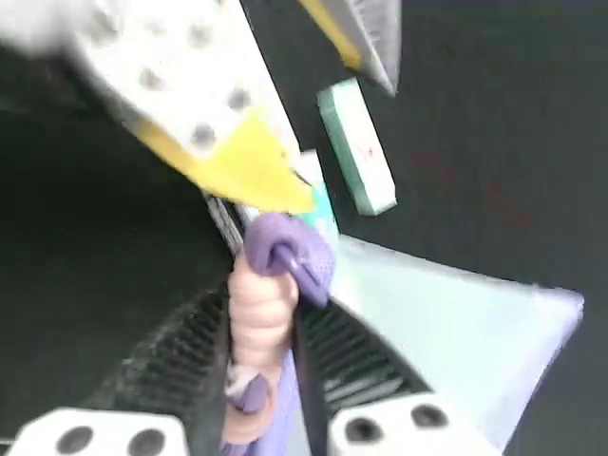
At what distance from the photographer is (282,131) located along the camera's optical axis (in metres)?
0.20

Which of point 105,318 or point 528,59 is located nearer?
point 105,318

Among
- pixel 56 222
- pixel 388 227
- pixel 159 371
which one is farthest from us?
pixel 388 227

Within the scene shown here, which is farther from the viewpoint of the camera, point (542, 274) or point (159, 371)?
point (542, 274)

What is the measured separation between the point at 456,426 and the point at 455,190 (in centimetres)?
20.1

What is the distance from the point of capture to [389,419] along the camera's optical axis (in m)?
0.08

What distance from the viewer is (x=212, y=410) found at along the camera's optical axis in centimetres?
9.1

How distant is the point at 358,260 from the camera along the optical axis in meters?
0.23

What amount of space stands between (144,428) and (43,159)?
0.14m

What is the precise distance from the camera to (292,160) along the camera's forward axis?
0.665 feet

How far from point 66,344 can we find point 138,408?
0.12 metres

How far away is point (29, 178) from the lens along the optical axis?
0.561 ft

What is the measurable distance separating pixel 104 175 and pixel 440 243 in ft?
0.60

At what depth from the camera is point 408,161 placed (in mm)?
243

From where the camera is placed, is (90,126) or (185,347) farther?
(90,126)

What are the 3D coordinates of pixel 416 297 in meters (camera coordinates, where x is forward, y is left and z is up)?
(0.238, -0.065, -0.042)

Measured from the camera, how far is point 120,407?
0.256ft

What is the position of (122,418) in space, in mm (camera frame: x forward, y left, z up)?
(75, 30, -34)

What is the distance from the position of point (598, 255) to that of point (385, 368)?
29.4 centimetres

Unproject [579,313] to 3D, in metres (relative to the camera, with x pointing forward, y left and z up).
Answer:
(0.302, -0.196, -0.064)

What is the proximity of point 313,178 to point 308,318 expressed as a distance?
106mm

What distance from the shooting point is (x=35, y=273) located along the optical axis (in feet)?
0.57

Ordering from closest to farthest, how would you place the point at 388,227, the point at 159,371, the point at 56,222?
the point at 159,371, the point at 56,222, the point at 388,227
